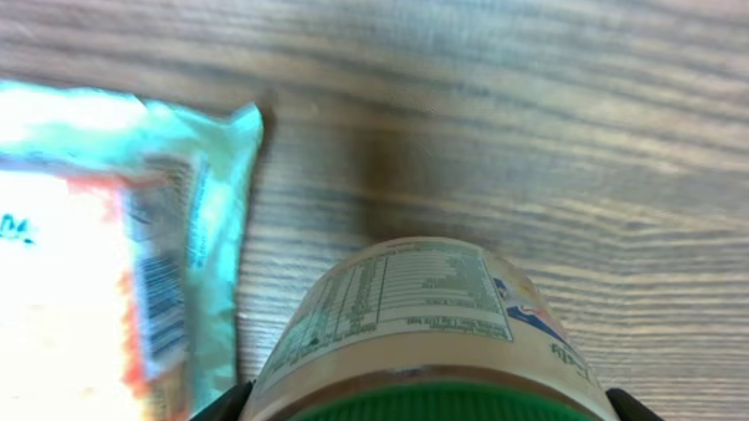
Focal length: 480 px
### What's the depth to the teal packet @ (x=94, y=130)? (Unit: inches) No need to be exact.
~5 inches.

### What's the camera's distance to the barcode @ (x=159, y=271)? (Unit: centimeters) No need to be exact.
~11 centimeters.

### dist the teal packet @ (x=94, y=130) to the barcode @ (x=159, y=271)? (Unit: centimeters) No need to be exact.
~5 centimeters.

